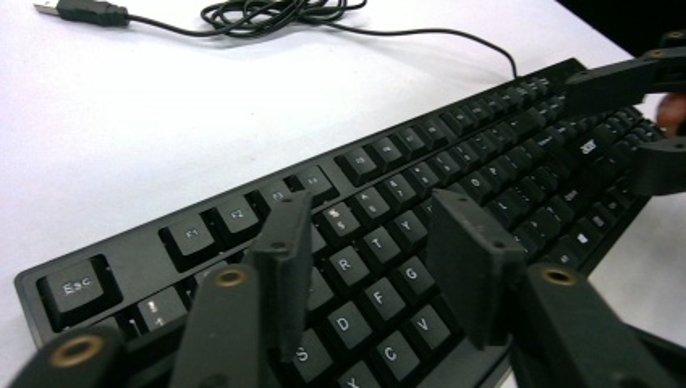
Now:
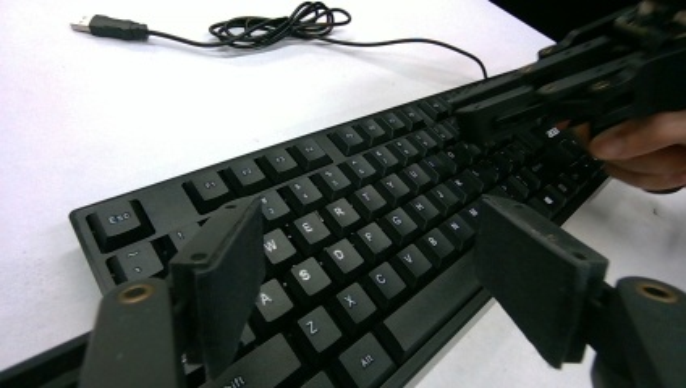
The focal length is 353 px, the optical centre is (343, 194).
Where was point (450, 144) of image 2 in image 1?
[475, 169]
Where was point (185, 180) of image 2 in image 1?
[161, 225]
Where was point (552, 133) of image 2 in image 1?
[587, 148]
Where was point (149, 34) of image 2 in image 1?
[130, 20]
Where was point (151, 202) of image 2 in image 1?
[119, 258]
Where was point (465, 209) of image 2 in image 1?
hidden
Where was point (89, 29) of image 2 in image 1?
[58, 12]
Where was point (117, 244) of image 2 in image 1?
[74, 320]
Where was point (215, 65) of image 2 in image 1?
[208, 58]
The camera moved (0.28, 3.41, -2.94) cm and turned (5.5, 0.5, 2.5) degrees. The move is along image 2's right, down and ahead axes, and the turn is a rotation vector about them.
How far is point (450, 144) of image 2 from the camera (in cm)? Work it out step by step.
Same point in image 1: (475, 169)
Lens distortion: small
Without the rotation = (475, 169) rotated by (-5.5, -0.5, -2.5) degrees = (471, 197)
Shift in y = 197 - 144 = 53 px
Pixels from centre = 197 - 194 = 3 px
Depth = (focal length * move down - pixels from centre * move ahead) / shift = (353 * 3.41 - 3 * (-2.94)) / 53 = (1203.73 - (-8.82)) / 53 = 1212.55 / 53 = 22.9 cm
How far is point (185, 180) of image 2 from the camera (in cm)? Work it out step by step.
Same point in image 1: (161, 225)
Lens distortion: small
Without the rotation = (161, 225) rotated by (-5.5, -0.5, -2.5) degrees = (157, 268)
Shift in y = 268 - 180 = 88 px
Pixels from centre = 268 - 194 = 74 px
Depth = (focal length * move down - pixels from centre * move ahead) / shift = (353 * 3.41 - 74 * (-2.94)) / 88 = (1203.73 - (-217.56)) / 88 = 1421.29 / 88 = 16.2 cm
